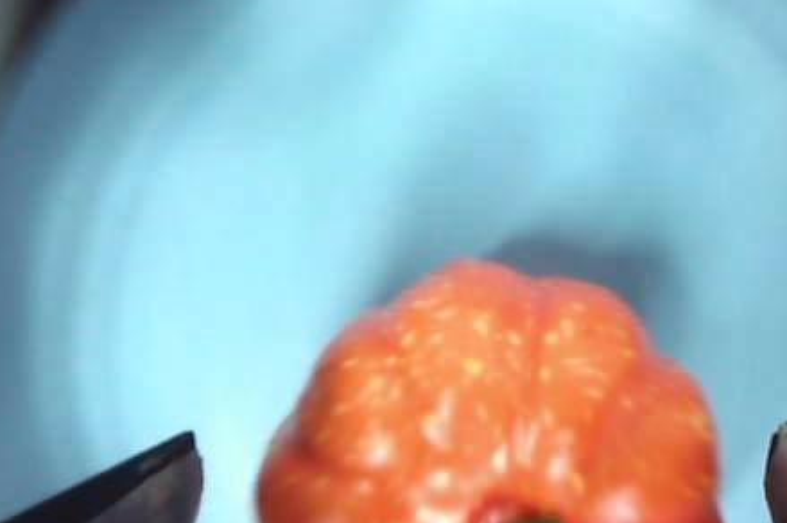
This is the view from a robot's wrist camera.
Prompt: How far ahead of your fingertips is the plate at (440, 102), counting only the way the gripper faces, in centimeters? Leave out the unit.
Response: 6.4

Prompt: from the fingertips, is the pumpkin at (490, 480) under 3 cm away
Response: Yes.

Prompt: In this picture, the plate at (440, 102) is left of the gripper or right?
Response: left

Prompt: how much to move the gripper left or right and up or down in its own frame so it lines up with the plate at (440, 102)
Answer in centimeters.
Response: left 1.0 and up 4.9

